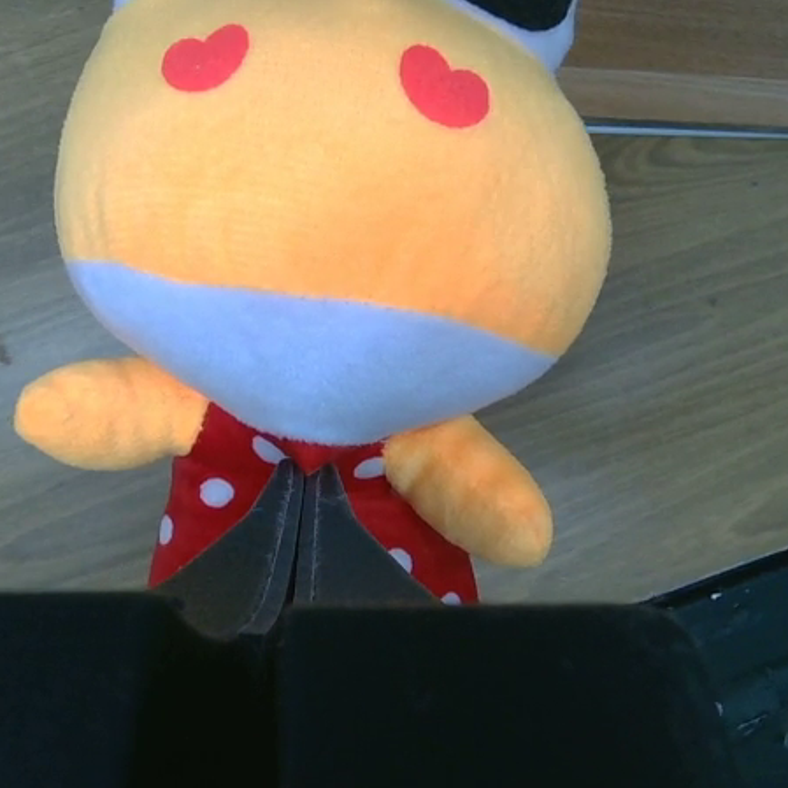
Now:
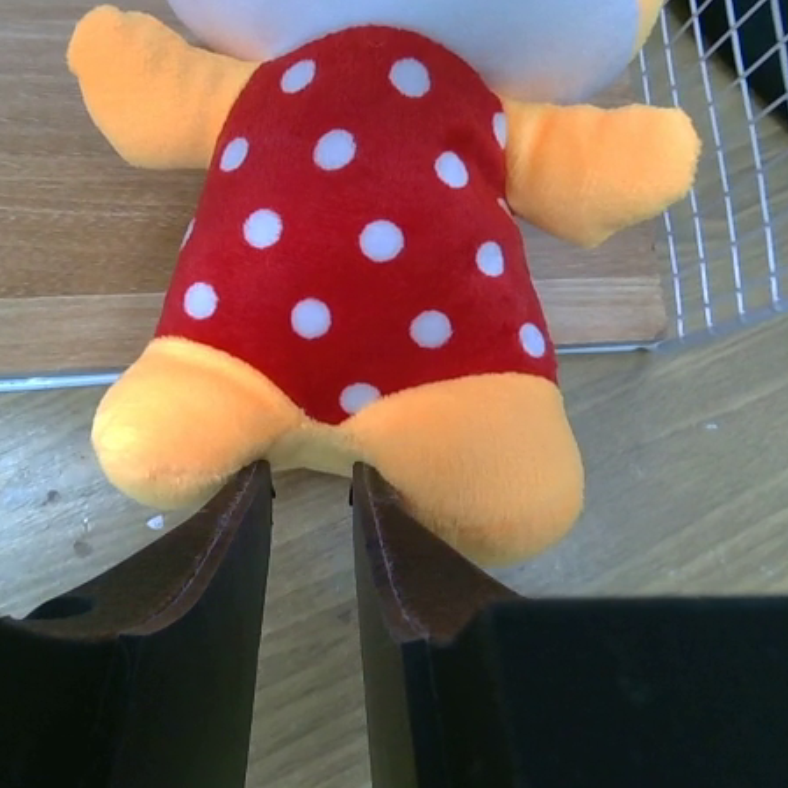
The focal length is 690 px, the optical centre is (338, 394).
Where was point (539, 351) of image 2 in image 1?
moved
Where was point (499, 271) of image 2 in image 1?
moved
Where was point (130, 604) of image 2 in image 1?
on the gripper
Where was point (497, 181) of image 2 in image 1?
moved
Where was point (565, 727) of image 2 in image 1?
on the gripper
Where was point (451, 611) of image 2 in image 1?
on the gripper
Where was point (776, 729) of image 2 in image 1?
on the gripper
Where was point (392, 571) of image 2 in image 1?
on the gripper
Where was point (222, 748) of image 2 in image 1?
on the gripper
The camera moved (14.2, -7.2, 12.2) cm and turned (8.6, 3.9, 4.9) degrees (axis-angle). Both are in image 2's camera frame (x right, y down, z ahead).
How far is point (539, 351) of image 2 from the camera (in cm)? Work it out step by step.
Same point in image 1: it moved, so can't triangulate
Depth ≈ 13.4 cm
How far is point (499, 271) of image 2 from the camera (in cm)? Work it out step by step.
Same point in image 1: it moved, so can't triangulate
Depth ≈ 13.0 cm
